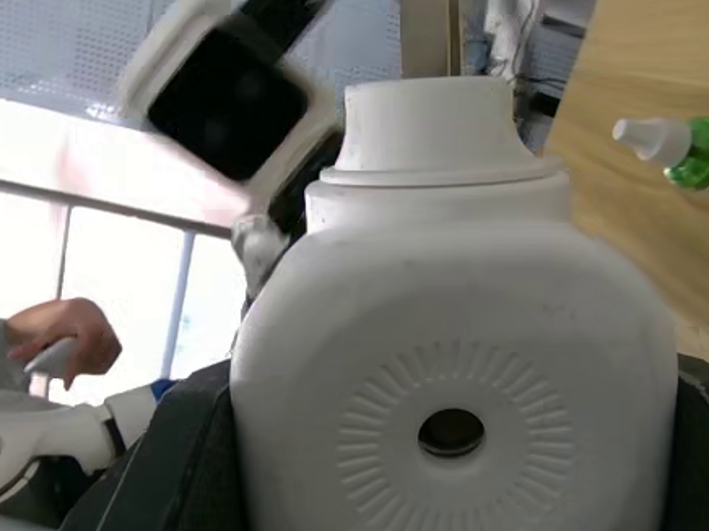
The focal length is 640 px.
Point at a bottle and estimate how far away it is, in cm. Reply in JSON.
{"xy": [703, 153], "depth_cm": 38.3}
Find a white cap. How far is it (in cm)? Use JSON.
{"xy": [659, 142], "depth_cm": 38.0}
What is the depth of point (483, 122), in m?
0.08
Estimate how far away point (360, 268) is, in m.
0.07
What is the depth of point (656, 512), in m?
0.08
